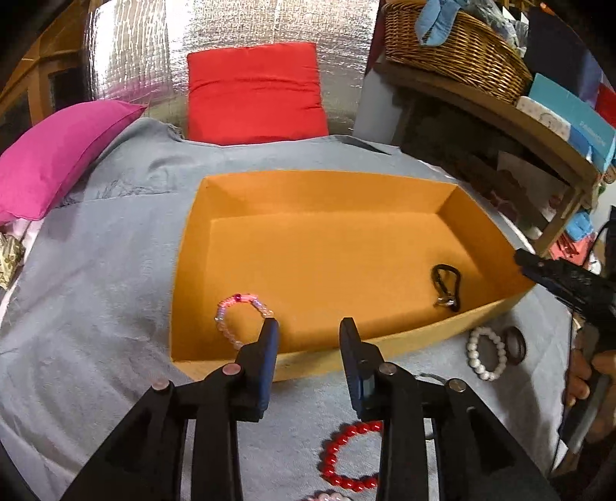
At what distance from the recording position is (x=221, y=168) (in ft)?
1.207

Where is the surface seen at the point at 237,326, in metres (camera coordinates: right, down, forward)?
(-0.059, 0.053, 0.189)

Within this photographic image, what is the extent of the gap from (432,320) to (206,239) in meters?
0.250

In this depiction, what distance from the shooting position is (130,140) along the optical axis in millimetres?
319

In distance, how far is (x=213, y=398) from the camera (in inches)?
2.39

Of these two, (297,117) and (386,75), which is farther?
(386,75)

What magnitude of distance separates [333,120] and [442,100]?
43.4 cm

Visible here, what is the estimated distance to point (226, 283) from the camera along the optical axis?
0.218 m

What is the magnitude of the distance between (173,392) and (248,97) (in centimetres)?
67.7

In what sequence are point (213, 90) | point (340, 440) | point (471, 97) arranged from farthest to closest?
point (213, 90)
point (471, 97)
point (340, 440)

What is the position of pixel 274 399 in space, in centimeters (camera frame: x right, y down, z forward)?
(-2.5, 10.0, 15.4)

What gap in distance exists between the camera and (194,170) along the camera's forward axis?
349mm

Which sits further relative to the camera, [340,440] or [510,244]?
[510,244]

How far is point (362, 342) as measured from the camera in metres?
0.094

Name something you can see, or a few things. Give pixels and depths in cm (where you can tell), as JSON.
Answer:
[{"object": "black cord bracelet", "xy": [446, 285]}, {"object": "wooden shelf", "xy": [500, 115]}, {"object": "red bead bracelet", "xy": [348, 454]}, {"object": "open orange box", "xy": [385, 185], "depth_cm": 27.6}, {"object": "red cushion", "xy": [255, 92], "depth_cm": 51.3}, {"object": "silver foil panel", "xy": [230, 27]}]

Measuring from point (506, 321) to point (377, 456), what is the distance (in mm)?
233

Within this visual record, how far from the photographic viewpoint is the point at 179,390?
6.7 centimetres

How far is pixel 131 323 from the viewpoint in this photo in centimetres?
17.8
